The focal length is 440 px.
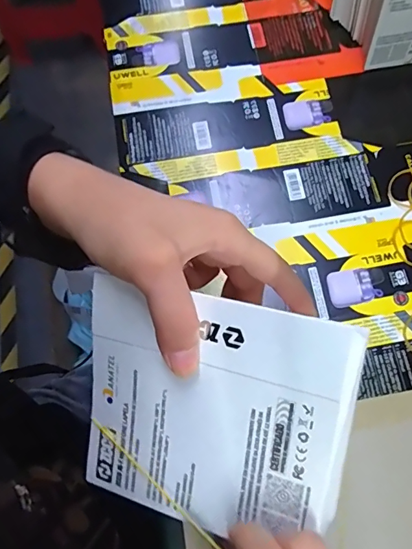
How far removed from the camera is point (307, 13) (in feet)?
1.515

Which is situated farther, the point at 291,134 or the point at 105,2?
the point at 105,2

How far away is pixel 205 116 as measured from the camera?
1.396ft

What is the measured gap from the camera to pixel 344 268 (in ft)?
1.184

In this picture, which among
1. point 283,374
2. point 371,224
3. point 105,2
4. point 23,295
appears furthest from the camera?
point 23,295

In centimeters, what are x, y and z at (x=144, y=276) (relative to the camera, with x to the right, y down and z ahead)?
(-2.4, 0.1, 17.7)

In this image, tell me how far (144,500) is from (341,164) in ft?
1.042

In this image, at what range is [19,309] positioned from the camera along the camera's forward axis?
124.2 cm

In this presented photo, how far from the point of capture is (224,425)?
0.191m

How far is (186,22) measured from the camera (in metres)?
0.468

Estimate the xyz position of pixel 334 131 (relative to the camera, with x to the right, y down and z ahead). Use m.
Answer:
(0.121, -0.133, 0.407)

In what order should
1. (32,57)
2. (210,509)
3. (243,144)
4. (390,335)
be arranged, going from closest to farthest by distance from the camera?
(210,509)
(390,335)
(243,144)
(32,57)

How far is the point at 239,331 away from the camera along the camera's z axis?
18.1 cm

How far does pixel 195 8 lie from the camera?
0.479 meters

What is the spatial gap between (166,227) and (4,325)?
3.869 ft

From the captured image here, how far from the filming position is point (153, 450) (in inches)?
8.26

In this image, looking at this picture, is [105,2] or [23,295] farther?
[23,295]

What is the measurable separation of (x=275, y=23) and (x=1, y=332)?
3.513 ft

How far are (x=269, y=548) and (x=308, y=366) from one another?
0.067 meters

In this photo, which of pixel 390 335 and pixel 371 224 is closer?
pixel 390 335

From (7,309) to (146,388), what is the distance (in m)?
1.137

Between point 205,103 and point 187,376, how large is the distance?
12.59 inches

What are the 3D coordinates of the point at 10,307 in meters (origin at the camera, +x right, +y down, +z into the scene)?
(-0.523, 0.091, 1.232)
